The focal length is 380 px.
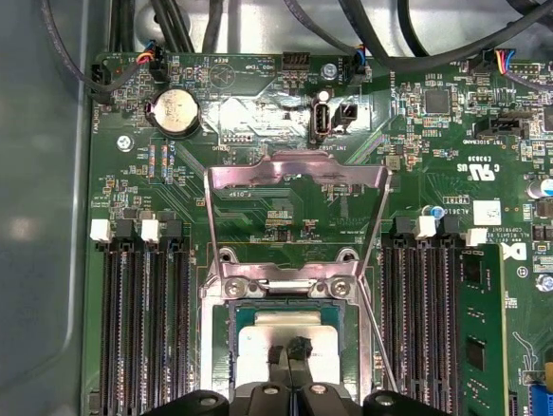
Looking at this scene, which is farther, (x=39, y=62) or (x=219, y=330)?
(x=219, y=330)

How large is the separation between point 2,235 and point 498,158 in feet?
0.678

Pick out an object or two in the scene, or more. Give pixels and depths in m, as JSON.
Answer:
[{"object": "socket", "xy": [212, 350], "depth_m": 0.166}, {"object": "cpu", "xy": [256, 344], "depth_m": 0.161}, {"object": "round coin battery", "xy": [175, 111], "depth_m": 0.169}]

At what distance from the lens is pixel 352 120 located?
172mm

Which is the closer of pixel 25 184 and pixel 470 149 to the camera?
pixel 25 184

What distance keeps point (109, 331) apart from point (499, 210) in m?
0.188

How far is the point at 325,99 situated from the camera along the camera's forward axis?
0.168m

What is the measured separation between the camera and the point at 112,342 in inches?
6.37

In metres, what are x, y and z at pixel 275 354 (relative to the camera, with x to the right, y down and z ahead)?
(0.000, 0.060, 0.154)

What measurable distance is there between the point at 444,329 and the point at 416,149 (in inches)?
3.27

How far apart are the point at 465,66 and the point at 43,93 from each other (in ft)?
0.616

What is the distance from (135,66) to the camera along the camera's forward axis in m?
0.157

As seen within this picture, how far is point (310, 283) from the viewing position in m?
0.168

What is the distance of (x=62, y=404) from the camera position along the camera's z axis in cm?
15.1

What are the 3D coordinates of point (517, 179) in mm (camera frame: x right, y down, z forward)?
(115, -14, 181)

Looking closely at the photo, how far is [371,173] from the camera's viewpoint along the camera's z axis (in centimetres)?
12.7

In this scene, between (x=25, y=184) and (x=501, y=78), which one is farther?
(x=501, y=78)

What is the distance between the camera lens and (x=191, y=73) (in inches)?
6.95
